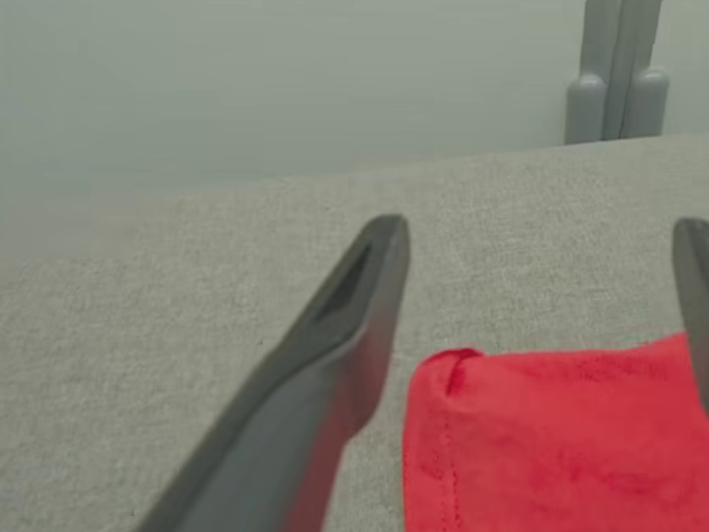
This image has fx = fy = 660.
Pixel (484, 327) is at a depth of 10.4 inches.
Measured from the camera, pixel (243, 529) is 2.6 inches away.
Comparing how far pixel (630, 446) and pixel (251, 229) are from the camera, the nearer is pixel (630, 446).
